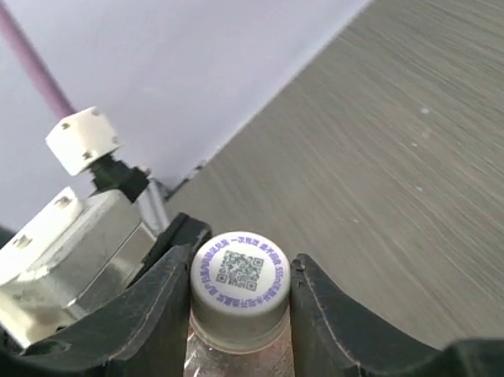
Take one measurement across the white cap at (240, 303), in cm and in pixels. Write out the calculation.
Physical size: about 3.6 cm
Opposite edges: (240, 232), (240, 351)
Apparent size = 351 - 232 = 119 px
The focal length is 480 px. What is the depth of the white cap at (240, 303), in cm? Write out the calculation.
Distance from the camera = focal length * physical size / apparent size = 480 * 3.6 / 119 = 14.5 cm
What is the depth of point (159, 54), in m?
0.679
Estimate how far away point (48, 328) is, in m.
0.153
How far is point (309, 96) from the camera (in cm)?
64.7
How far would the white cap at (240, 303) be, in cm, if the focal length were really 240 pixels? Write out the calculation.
Distance from the camera = focal length * physical size / apparent size = 240 * 3.6 / 119 = 7.3 cm
